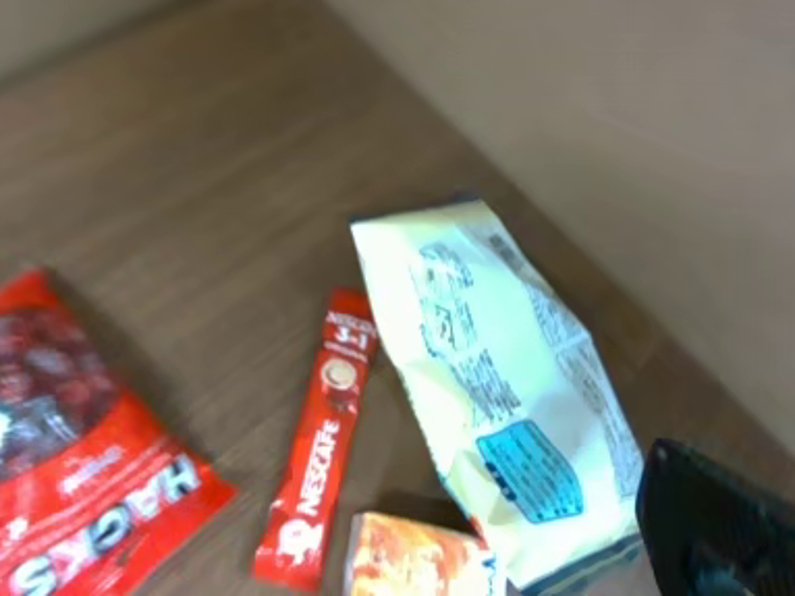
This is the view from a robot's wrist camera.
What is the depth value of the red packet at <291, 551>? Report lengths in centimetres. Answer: Its depth is about 31.9 cm.
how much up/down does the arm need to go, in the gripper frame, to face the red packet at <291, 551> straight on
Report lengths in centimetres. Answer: Jog 20.4 cm down.
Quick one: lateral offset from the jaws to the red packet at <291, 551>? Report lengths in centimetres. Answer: For the red packet at <291, 551>: 1.2 cm left.
